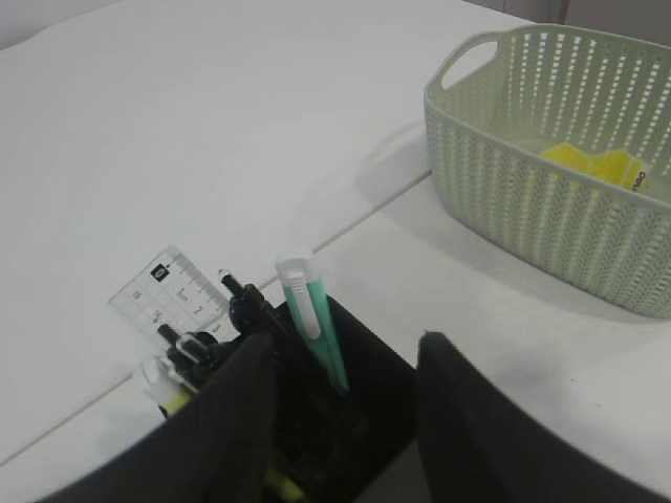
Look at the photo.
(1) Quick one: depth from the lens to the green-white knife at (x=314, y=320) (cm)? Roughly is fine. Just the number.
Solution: 20
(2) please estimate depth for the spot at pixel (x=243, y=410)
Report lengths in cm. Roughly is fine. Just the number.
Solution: 9
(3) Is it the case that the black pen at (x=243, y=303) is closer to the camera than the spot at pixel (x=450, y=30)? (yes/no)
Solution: Yes.
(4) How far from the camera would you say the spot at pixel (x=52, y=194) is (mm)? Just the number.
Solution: 440
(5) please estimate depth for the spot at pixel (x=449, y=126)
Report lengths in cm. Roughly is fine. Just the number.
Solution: 31
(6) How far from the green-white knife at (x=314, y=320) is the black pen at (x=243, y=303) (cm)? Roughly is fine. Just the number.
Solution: 3
